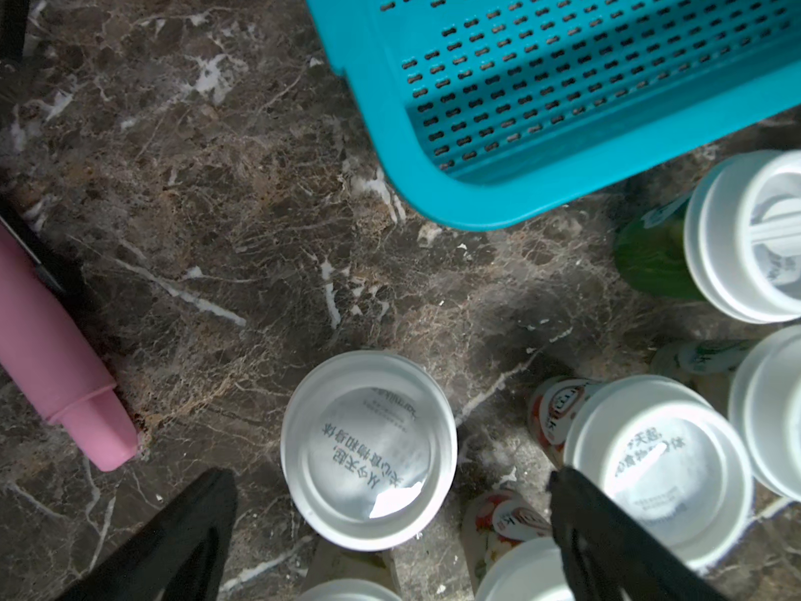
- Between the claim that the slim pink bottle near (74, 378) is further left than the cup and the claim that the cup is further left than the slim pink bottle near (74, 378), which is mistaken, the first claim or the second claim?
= the second claim
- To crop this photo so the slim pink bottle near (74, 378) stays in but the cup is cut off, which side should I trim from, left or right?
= right
